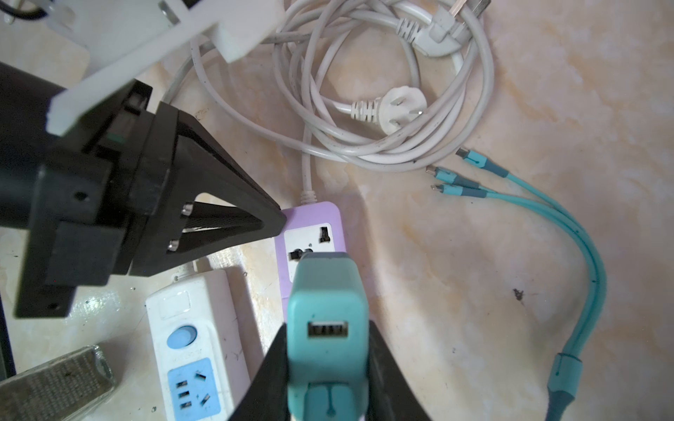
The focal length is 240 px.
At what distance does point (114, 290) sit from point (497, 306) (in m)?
0.314

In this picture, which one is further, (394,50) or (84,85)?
(394,50)

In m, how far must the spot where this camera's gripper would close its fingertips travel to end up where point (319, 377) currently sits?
0.022

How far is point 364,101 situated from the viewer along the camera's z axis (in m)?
0.182

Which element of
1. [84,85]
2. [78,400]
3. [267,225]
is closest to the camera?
[84,85]

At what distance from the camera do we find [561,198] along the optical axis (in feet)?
0.569

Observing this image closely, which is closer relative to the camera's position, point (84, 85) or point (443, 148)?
point (84, 85)

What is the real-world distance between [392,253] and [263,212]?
0.103m

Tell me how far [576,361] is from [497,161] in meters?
0.128

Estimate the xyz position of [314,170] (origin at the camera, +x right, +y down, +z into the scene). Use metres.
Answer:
(-0.011, -0.023, 0.199)

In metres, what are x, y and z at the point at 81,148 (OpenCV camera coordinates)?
(-0.076, -0.015, 0.073)

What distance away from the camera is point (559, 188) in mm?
174

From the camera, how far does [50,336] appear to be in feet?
0.697

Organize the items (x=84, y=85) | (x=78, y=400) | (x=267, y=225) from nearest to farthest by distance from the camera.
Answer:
1. (x=84, y=85)
2. (x=267, y=225)
3. (x=78, y=400)

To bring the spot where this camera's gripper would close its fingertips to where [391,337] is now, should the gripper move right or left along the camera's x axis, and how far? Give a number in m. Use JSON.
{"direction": "right", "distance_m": 0.049}

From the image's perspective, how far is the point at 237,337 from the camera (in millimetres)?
182

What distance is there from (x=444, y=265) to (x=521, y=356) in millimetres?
75

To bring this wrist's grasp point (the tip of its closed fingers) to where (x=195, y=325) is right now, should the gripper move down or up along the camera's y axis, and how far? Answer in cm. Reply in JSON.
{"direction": "down", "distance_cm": 3.2}

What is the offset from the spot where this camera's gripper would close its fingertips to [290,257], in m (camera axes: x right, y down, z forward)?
(-0.024, -0.013, 0.068)

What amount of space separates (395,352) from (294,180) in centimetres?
14.7

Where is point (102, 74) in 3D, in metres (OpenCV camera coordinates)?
(-0.066, -0.035, 0.069)

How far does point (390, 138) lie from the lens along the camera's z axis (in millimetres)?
155

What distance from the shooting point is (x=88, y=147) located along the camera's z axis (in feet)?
0.253

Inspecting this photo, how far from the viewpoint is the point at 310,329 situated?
0.072 metres

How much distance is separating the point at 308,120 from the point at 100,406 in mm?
281

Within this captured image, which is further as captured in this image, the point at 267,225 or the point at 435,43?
the point at 435,43

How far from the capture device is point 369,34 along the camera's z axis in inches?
8.14
